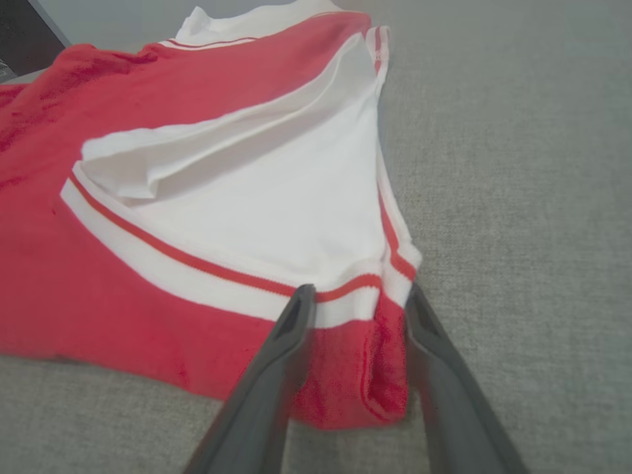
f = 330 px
Input: Assess if pixel (203, 414) is at a larger distance from the camera than pixel (577, 105). True or false?
Output: false
Input: Pixel (487, 54) is how far from the camera?
Output: roughly 163 millimetres
Input: Tell me whether pixel (515, 270) is closer to the camera than pixel (565, 438). True or false?
Output: false
Input: Judging from the image, how far is pixel (515, 270) from pixel (382, 241)?
Output: roughly 43 millimetres
Input: Estimate depth: pixel (384, 110).
Output: roughly 154 millimetres
Input: Pixel (382, 241) is how far from the camera?
Output: roughly 109 millimetres
Input: How far is pixel (577, 105) located from pixel (203, 414)?
Output: roughly 181 millimetres
